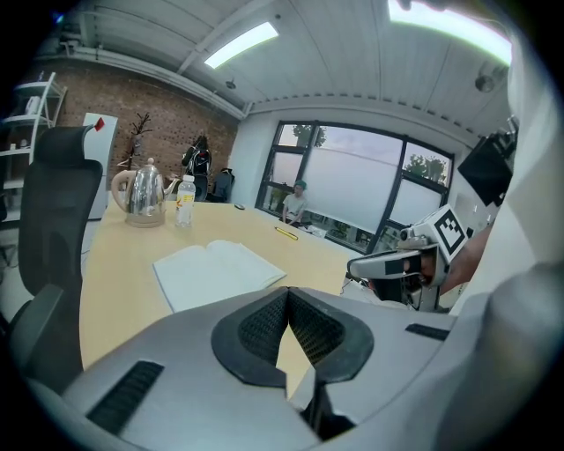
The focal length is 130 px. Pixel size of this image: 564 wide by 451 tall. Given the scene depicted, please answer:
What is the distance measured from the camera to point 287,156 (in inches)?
110.86

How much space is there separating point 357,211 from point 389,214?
0.520 metres

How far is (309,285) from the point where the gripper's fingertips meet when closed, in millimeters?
292

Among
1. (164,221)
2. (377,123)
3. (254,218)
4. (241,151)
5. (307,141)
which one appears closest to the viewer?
(164,221)

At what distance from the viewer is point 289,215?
7.946 feet

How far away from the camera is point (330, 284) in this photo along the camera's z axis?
40.2 centimetres

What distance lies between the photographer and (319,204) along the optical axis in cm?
244.2

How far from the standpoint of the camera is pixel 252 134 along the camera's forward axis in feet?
9.362

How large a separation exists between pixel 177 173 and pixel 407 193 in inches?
169.16

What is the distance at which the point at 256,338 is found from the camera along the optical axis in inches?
2.54

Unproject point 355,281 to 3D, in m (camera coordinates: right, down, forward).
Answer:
(1.071, 0.876, 1.787)

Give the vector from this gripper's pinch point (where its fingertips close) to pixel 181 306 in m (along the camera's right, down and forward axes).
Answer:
(-0.188, 0.091, 0.064)

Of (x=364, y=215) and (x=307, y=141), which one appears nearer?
(x=364, y=215)

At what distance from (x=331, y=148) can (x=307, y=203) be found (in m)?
1.157

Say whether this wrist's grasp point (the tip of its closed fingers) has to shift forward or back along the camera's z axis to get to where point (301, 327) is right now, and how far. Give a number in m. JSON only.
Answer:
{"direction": "back", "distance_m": 0.025}

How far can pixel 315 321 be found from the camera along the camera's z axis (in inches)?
2.84

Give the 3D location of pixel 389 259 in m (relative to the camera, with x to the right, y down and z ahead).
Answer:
(0.141, 0.048, 0.150)

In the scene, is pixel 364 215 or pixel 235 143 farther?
pixel 235 143

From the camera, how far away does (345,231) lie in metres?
2.226

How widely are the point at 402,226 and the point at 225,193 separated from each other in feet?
11.821

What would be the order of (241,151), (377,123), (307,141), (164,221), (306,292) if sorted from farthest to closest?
(241,151) → (307,141) → (377,123) → (164,221) → (306,292)

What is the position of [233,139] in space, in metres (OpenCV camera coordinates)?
(-1.366, -2.269, 3.102)

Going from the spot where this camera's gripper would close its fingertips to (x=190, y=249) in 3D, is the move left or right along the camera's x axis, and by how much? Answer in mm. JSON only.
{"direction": "left", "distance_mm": 273}

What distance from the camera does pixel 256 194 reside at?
10.130 ft

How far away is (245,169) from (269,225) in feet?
8.736

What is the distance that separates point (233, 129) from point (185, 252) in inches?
151.18
